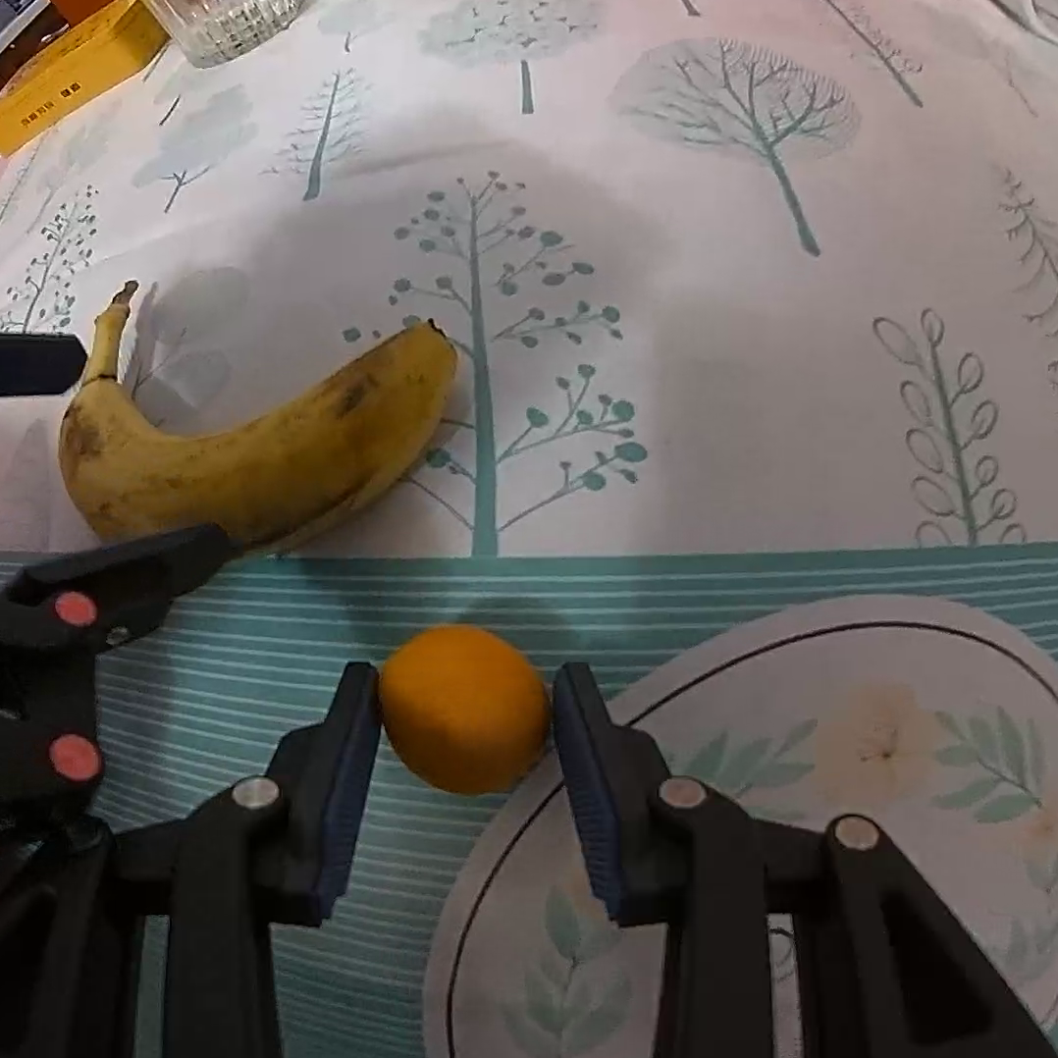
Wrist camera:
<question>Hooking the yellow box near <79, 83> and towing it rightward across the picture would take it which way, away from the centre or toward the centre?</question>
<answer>toward the centre</answer>
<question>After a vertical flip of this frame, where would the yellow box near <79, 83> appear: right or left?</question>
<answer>left</answer>
